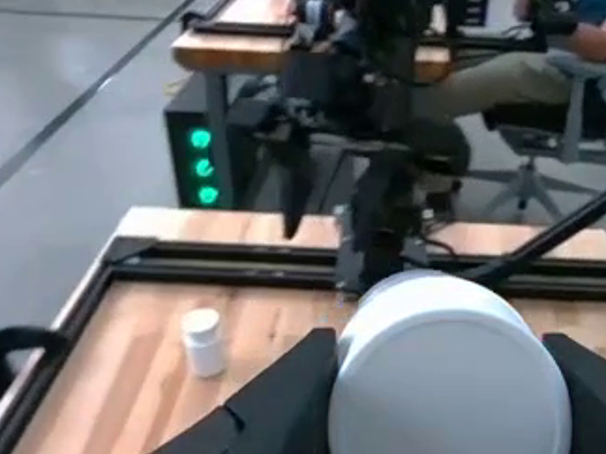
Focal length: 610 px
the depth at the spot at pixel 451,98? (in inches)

84.7in

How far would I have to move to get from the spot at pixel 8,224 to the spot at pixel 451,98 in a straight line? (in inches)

70.4in

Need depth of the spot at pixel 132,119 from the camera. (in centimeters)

343.4cm

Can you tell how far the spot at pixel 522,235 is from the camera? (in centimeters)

92.1cm

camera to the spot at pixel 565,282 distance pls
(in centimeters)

80.5cm

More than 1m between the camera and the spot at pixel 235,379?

no

